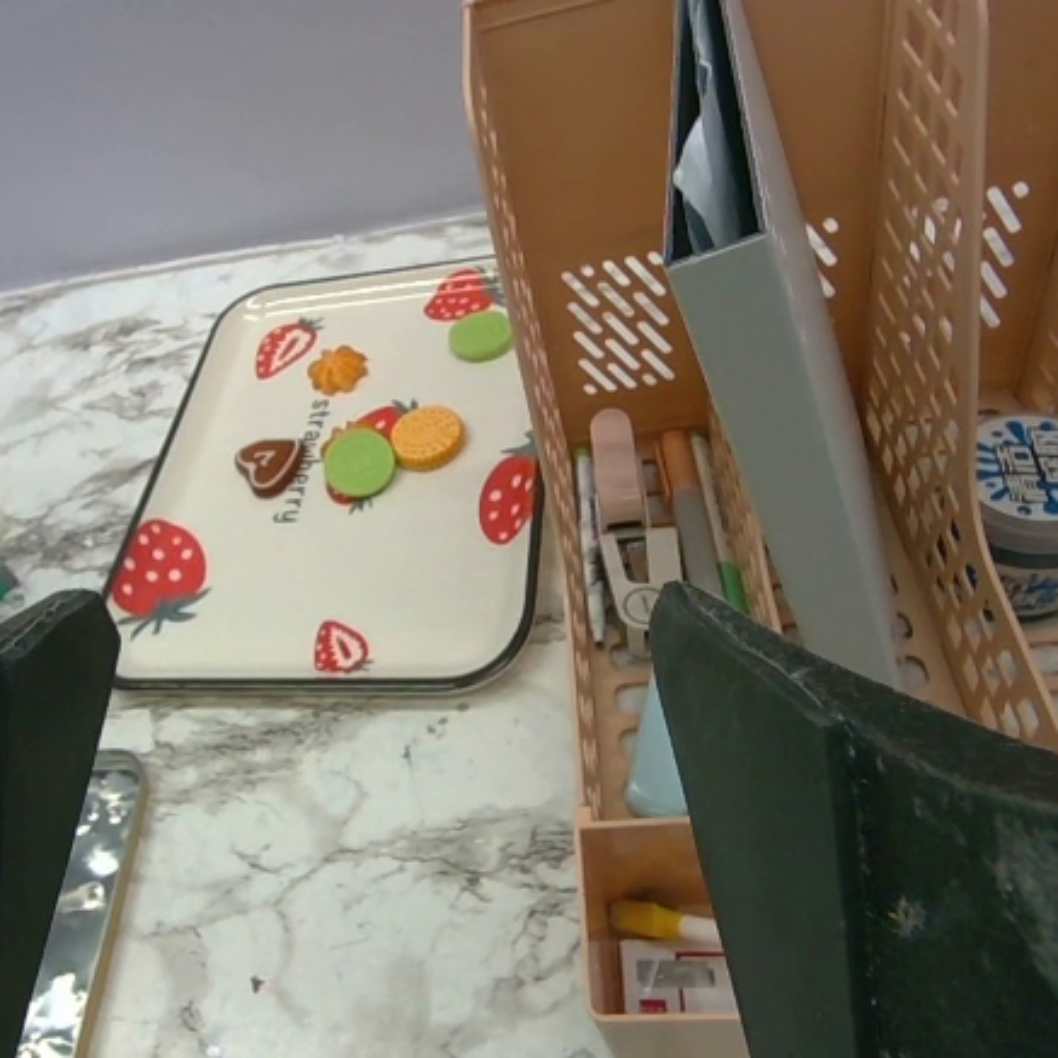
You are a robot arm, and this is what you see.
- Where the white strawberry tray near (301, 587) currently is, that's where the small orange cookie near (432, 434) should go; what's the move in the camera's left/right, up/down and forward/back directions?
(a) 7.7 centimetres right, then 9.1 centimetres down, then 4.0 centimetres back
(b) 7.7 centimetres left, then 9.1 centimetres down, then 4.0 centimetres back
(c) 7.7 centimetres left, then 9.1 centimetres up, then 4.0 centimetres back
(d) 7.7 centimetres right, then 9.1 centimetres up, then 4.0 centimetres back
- b
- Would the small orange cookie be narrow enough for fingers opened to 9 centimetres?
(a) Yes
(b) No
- a
